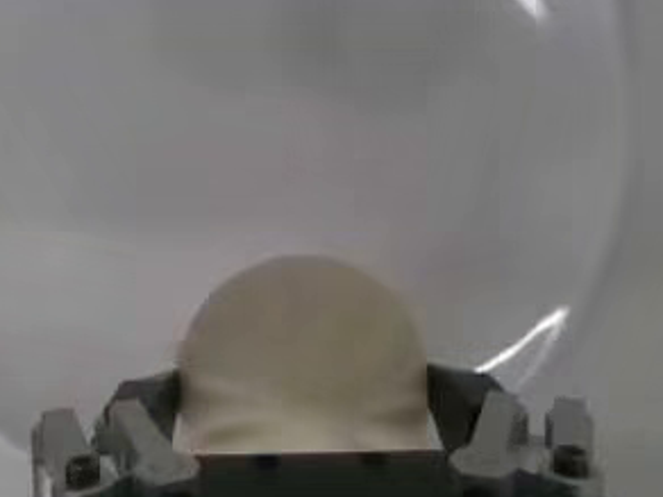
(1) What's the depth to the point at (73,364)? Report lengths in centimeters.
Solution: 31.4 centimeters.
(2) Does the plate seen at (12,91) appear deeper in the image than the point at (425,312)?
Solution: no
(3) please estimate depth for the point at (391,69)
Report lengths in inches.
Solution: 12.7 inches from the camera.
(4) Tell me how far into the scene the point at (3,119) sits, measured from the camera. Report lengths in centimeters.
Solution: Somewhere near 29.3 centimeters.
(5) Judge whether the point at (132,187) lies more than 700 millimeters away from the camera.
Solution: no
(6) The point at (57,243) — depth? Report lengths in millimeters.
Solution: 306 millimeters.
